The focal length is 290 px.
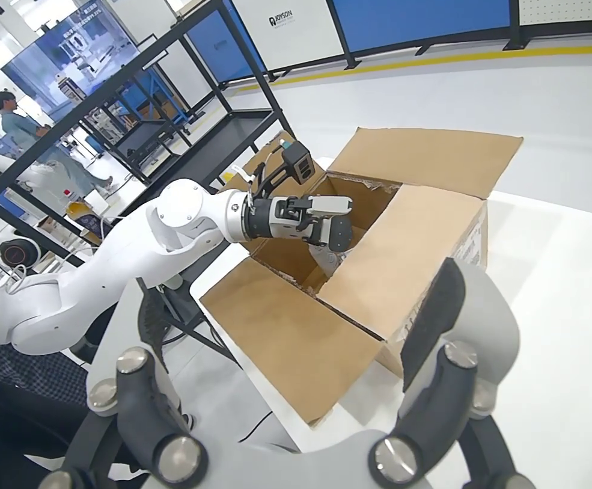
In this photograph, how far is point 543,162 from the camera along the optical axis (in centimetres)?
122.2

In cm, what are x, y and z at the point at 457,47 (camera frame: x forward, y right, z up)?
(222.0, 128.5, 156.8)

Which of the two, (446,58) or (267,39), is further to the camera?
(267,39)

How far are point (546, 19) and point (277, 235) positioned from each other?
7.963ft

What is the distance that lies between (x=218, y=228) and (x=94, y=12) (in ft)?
14.426

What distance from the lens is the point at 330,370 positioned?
0.318 meters

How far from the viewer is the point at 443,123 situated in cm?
171.0

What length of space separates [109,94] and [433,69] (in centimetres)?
232.0

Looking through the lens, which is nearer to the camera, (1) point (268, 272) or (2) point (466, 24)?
(1) point (268, 272)

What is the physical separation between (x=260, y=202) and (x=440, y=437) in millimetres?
376

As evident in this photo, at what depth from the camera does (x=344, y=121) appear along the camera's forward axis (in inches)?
91.04

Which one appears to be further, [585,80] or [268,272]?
[585,80]

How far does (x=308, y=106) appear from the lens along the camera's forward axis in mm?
2868

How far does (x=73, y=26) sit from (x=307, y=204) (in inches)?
175.04

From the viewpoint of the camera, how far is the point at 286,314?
40.1 cm

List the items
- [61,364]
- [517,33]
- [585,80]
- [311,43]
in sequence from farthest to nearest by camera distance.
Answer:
[311,43] → [517,33] → [585,80] → [61,364]

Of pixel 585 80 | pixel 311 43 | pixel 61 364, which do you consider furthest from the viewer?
pixel 311 43

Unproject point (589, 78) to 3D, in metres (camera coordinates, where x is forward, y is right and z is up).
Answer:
(1.364, 1.542, 0.874)

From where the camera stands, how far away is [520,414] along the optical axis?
339 mm

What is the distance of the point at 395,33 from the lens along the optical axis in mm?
2376

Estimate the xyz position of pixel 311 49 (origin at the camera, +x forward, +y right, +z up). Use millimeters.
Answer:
(3020, 147, 2037)

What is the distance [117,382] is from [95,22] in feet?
15.303

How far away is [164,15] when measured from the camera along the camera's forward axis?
354.1 centimetres
